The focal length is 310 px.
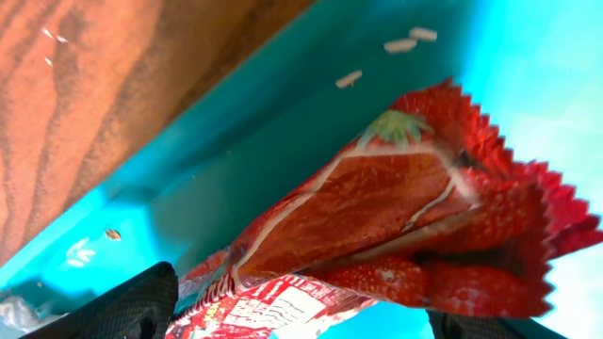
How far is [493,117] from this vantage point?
0.076 metres

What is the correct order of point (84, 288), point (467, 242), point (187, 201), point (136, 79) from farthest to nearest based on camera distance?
point (84, 288) → point (187, 201) → point (136, 79) → point (467, 242)

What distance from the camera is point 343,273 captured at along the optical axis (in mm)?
67

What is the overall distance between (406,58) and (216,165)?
64 millimetres

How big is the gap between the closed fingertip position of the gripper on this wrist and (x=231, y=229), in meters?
0.034

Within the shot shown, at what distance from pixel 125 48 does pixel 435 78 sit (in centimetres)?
8.1

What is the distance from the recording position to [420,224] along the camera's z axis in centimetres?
6.2

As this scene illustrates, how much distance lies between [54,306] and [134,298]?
152 mm

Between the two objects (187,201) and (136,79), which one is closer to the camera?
(136,79)

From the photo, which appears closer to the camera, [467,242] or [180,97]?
[467,242]

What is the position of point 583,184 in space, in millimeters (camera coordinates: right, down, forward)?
(76, 4, 82)

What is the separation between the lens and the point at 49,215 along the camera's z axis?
0.429 ft

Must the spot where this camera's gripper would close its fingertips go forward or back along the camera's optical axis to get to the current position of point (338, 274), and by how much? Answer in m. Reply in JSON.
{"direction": "back", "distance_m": 0.028}

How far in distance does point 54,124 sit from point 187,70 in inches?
2.26

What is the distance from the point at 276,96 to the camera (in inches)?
3.25

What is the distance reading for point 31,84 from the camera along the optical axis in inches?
3.72

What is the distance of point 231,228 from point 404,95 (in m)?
0.077

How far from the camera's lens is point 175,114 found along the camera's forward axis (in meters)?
0.091

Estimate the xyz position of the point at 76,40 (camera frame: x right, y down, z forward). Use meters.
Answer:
(-0.062, -0.036, 0.084)

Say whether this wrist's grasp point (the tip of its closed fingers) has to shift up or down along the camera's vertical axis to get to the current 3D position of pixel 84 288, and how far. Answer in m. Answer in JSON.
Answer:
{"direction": "down", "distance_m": 0.028}

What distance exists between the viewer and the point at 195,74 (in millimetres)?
83

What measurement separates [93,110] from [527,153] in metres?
0.127

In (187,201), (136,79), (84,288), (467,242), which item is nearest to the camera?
(467,242)

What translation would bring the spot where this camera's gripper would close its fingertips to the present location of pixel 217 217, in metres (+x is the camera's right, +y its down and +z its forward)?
(-0.031, -0.016, 0.018)

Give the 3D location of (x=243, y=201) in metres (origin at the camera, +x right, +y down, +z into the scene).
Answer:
(-0.021, 0.011, 0.106)

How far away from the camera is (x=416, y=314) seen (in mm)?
124

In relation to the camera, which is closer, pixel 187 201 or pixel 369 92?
pixel 369 92
